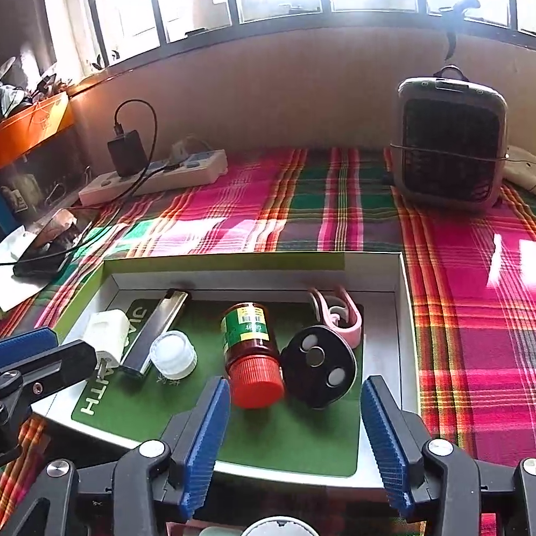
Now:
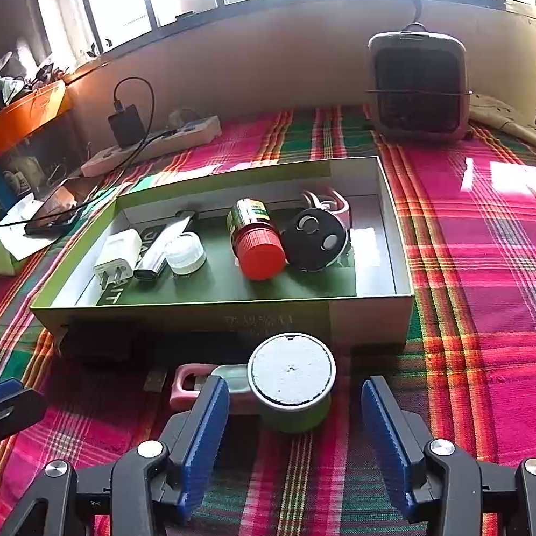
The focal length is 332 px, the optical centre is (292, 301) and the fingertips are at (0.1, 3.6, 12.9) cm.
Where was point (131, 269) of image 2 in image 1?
[117, 361]
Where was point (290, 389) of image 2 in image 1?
out of view
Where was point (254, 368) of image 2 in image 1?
out of view
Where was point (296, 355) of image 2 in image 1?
out of view
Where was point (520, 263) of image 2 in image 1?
out of view
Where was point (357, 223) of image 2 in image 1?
[368, 335]
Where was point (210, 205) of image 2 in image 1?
[206, 285]
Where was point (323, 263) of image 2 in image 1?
[326, 401]
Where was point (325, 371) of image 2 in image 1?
out of view
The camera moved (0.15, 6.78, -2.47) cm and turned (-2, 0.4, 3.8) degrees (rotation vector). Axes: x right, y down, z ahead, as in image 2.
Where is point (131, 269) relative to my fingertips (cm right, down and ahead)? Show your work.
Match in image 1: (117, 361)
Lens distortion: too large to triangulate
Depth ≈ 23.2 cm
Right of the camera ≈ -12.3 cm
Down from the camera ≈ -2.5 cm
From the fingertips = (right, down, depth) - fingertips = (-12.3, -2.5, 23.2) - (0.1, 3.6, 12.9) = (-12.4, -6.1, 10.3) cm
Would the fingertips close on that exact spot? no
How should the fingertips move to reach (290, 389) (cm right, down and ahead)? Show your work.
Match in image 1: out of view, so can't triangulate
Depth ≈ 12.1 cm
Right of the camera = (x - centre x) · depth / focal length = (290 - 292) · 12.1 / 332 = -0.1 cm
Down from the camera = (y - centre y) · depth / focal length = (389 - 301) · 12.1 / 332 = 3.2 cm
From the fingertips = (right, down, depth) - fingertips = (-0.1, 3.2, 12.1) - (0.1, 3.6, 12.9) = (-0.2, -0.4, -0.8) cm
Would the fingertips close on that exact spot? yes
